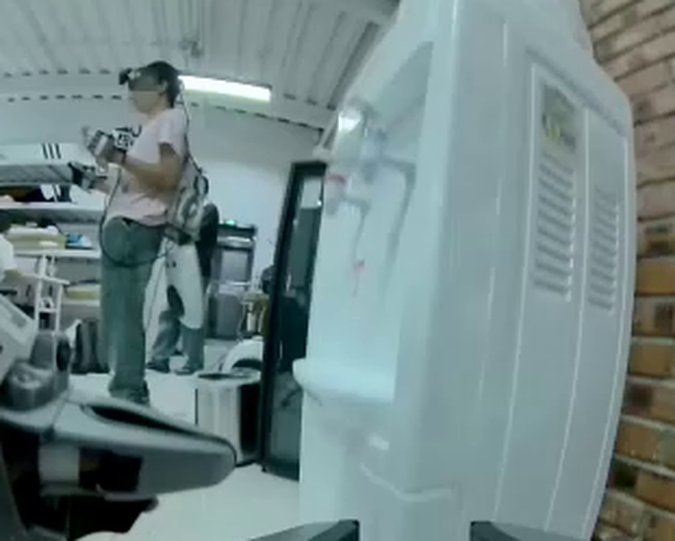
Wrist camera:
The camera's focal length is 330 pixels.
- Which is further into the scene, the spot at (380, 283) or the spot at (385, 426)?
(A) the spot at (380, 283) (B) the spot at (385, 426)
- (A) the spot at (380, 283)
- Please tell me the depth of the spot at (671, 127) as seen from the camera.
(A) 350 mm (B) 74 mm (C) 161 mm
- (A) 350 mm
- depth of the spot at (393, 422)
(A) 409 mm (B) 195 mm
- (B) 195 mm
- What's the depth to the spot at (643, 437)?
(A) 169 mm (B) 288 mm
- (B) 288 mm
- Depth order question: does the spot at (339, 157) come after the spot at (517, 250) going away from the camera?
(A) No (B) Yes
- (B) Yes
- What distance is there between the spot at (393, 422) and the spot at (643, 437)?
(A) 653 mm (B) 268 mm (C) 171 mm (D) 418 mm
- (D) 418 mm
